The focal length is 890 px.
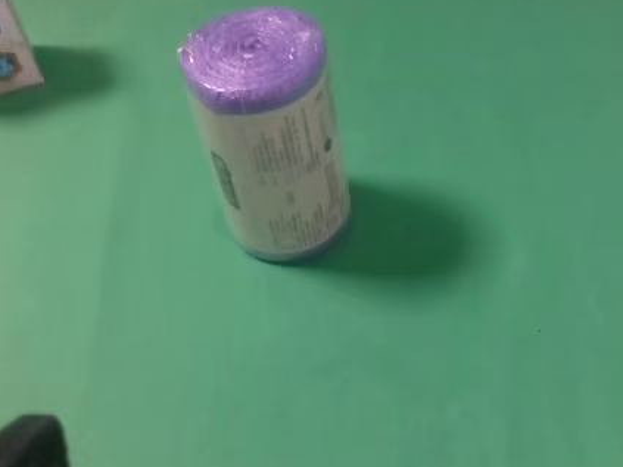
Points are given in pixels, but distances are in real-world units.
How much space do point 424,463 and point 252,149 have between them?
15.7 cm

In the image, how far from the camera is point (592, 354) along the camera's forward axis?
1.354 feet

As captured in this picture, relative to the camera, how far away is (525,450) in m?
0.388

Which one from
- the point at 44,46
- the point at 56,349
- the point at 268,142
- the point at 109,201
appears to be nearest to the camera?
the point at 268,142

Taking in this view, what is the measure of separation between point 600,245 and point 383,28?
0.214 metres

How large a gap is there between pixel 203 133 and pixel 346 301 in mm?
110

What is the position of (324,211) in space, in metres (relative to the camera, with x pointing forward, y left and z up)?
(0.444, -0.007, 0.011)

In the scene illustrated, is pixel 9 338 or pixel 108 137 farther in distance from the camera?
pixel 108 137

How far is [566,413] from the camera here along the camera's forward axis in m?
0.396

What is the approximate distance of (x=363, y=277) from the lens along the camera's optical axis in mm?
456

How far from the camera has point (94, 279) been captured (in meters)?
0.478

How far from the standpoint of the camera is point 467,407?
40.4cm

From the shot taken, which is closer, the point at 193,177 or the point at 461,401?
the point at 461,401

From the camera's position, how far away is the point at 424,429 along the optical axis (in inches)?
15.75

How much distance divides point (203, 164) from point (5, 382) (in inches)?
6.23

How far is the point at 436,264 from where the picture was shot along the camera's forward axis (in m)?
0.456

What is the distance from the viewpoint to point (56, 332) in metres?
0.459

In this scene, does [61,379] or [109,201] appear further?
[109,201]

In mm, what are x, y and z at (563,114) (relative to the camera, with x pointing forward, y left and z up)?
(512, -146, 69)

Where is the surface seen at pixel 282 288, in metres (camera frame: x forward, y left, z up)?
(0.459, 0.015, -0.028)

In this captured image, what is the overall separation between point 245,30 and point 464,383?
18.8 centimetres

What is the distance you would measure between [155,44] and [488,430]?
1.115ft

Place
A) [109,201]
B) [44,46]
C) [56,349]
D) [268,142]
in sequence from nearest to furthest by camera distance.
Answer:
[268,142], [56,349], [109,201], [44,46]
